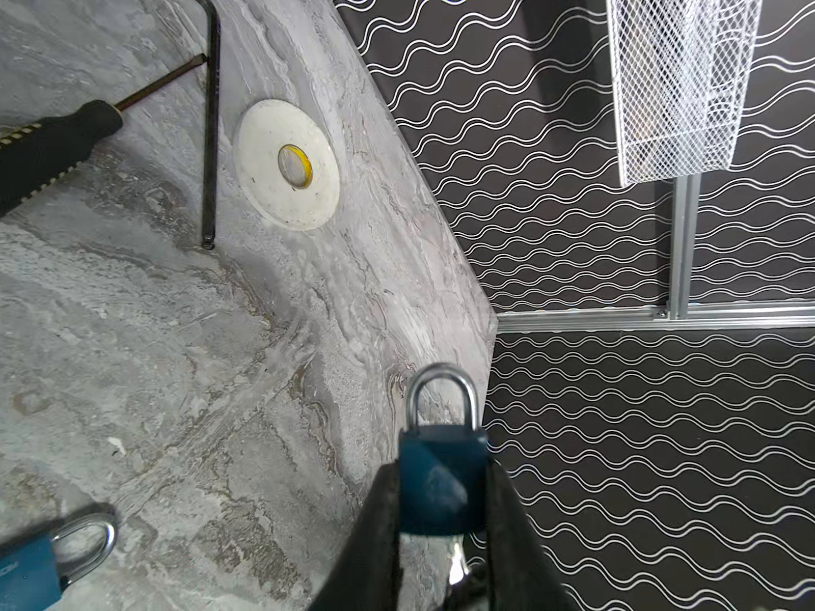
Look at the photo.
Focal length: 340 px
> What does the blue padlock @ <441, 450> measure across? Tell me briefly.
0.023 meters wide.
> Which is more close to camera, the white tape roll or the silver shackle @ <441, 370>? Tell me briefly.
Should be the silver shackle.
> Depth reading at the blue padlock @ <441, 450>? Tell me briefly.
I'd say 0.089 meters.
